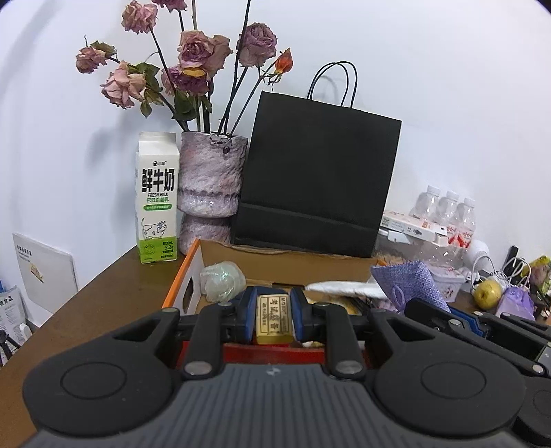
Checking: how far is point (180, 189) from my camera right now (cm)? 43.1cm
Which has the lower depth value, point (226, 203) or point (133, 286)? Point (133, 286)
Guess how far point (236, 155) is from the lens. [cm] 42.9cm
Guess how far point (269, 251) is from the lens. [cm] 41.8cm
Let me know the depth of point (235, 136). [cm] 41.6cm
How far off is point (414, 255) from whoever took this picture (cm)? 46.6cm
